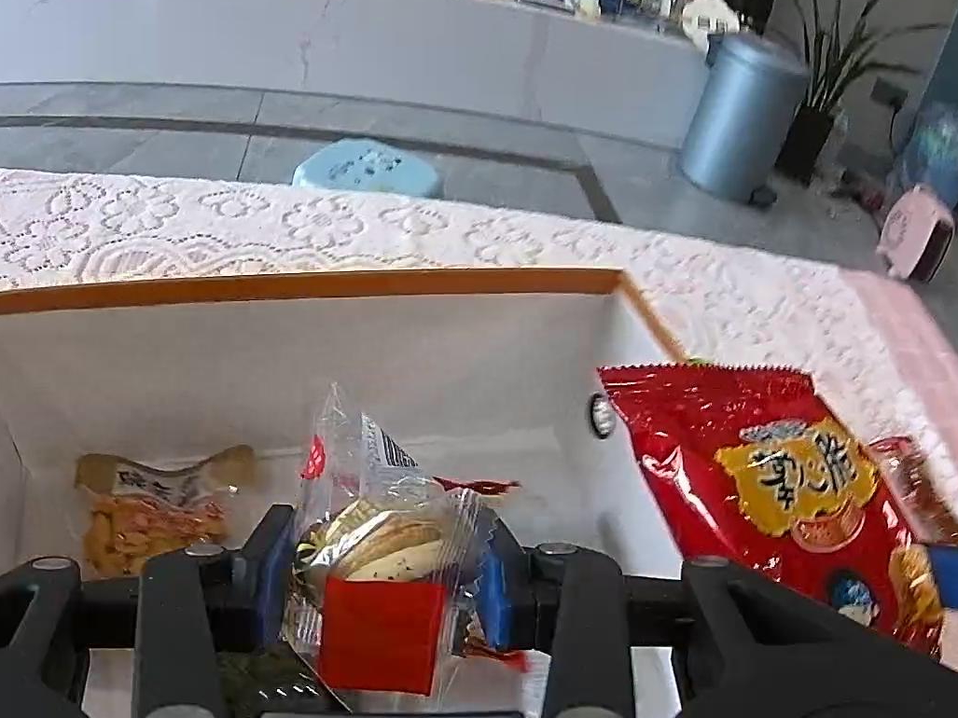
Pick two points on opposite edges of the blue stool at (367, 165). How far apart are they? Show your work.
Real size ≈ 21.9 cm
Edges: (304, 160), (438, 172)
Size in pixels = √((438 - 304)² + (172 - 160)²) = 135 px
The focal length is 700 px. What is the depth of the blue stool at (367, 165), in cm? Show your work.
Depth = focal length · real size / size in pixels = 700 · 21.9 / 135 = 113.6 cm
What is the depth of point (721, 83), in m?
1.467
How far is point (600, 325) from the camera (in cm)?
32.8
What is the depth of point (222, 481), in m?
0.314
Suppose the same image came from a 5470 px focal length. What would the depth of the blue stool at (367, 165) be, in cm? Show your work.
Depth = focal length · real size / size in pixels = 5470 · 21.9 / 135 = 887.4 cm
